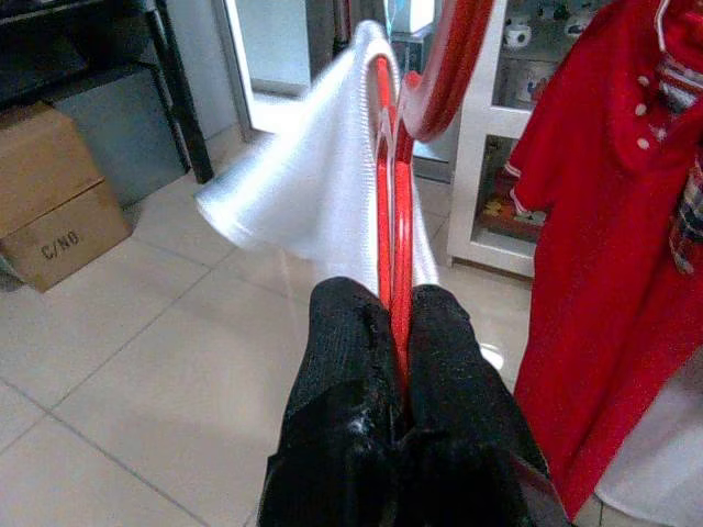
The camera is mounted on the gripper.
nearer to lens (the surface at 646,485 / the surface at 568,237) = The surface at 568,237
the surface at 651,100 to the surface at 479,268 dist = 89cm
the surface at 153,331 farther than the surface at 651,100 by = 75cm
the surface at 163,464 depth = 89cm
